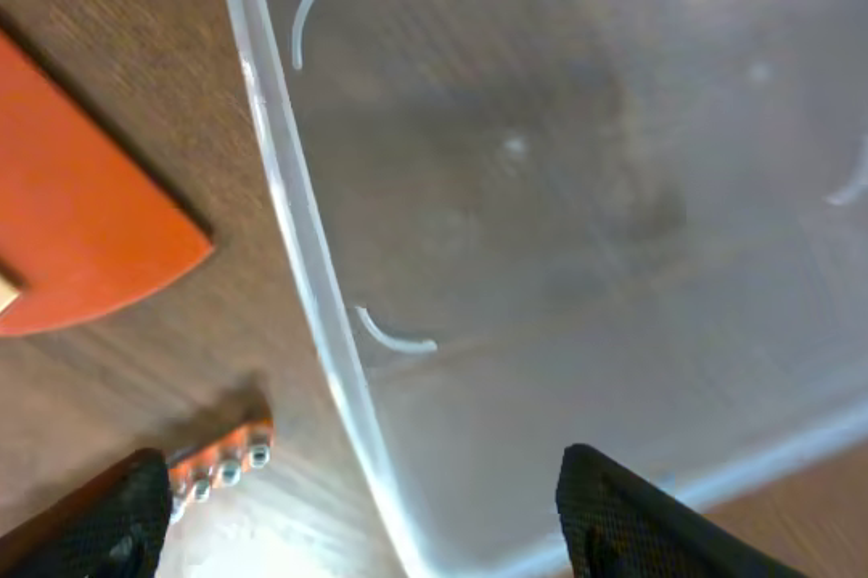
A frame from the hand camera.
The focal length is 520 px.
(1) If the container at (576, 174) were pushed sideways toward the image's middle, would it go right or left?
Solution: left
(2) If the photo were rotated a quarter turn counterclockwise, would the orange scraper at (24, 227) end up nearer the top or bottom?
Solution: bottom
